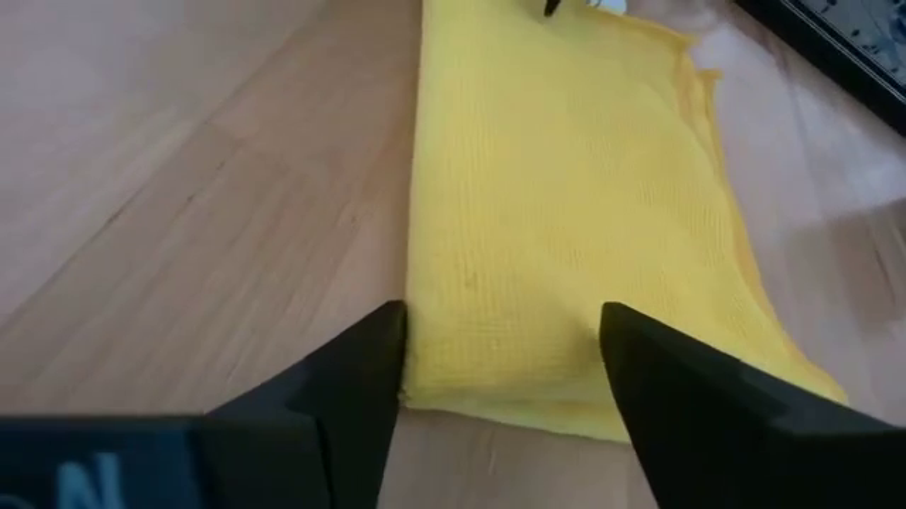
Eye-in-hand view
The folded yellow towel at pixel (568, 212) sits 5 centimetres from the gripper's fingertips.
